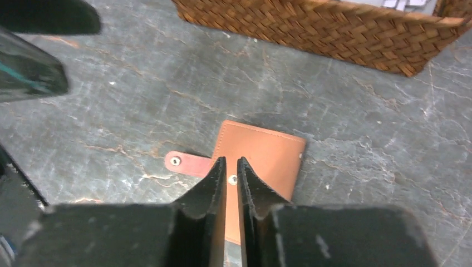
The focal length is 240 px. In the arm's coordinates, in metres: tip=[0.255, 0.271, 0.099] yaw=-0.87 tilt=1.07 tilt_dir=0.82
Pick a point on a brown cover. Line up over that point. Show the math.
Brown cover: at (271, 148)
Going straight down, the gripper lands at: (252, 166)
Offset right in the image ≈ 0.021 m
Offset up in the image ≈ 0.015 m
Image right, in the arm's axes = (cos(yaw), sin(yaw)) = (cos(-0.87), sin(-0.87)) = (0.645, -0.764)
Image up, in the arm's axes = (-sin(yaw), cos(yaw)) = (0.764, 0.645)
Move = offset right × image right + offset up × image up = 0.021 × (0.645, -0.764) + 0.015 × (0.764, 0.645) = (0.025, -0.006) m
Target = tip + move = (0.255, 0.271) + (0.025, -0.006) = (0.280, 0.265) m
Length of the move = √(0.025² + (-0.006)²) = 0.026 m
Lined up to begin with (within 0.02 m)? 0.026 ≥ 0.02, so no
